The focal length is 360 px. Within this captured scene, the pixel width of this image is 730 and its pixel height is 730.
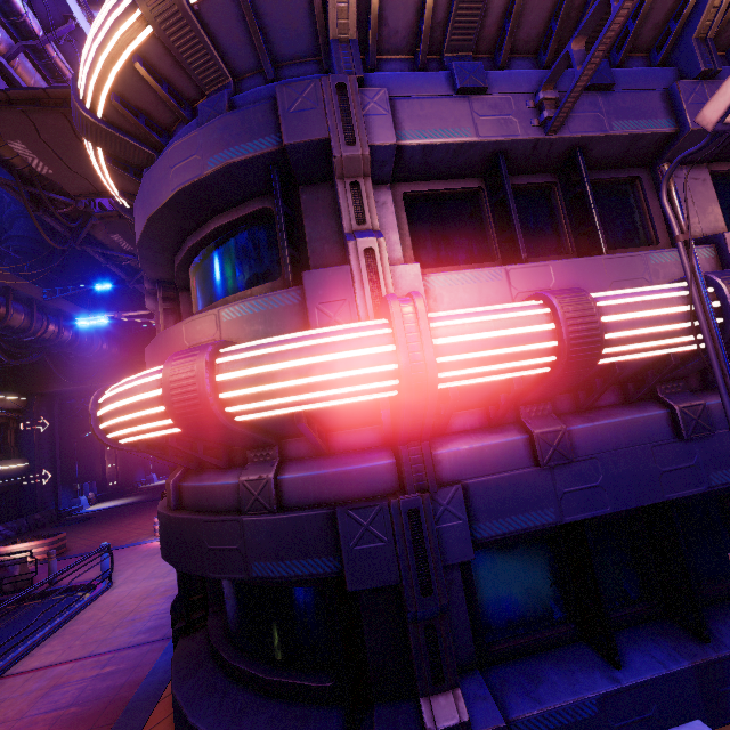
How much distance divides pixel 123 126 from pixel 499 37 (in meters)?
5.47

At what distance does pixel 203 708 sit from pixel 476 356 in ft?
17.3

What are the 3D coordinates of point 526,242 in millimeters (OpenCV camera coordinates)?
(2351, -1786, 5316)

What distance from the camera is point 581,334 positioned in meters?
3.35

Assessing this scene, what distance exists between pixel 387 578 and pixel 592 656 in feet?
9.23

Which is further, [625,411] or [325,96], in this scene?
[625,411]

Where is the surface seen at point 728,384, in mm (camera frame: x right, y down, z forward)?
(3313, 182, 3328)

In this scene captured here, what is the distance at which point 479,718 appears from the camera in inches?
141

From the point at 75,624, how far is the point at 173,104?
11436mm

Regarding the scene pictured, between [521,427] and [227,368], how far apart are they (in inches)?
128

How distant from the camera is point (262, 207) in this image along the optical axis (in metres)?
4.80

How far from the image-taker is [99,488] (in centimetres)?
3388

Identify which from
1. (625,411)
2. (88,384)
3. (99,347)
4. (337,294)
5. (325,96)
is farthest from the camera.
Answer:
(88,384)

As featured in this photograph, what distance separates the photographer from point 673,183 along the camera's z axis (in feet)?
11.7

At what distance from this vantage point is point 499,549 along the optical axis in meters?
4.59

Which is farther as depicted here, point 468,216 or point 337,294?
point 468,216

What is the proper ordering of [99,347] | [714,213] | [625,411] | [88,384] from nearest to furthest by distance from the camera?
[625,411] < [714,213] < [99,347] < [88,384]

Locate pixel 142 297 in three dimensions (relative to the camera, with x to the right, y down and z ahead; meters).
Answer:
(-17.81, -5.42, 29.16)

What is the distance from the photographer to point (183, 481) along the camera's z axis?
4.93m

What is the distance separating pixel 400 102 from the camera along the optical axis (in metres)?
4.58

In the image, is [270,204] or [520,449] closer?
[520,449]

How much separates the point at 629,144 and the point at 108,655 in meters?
12.7

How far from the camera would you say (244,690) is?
446cm
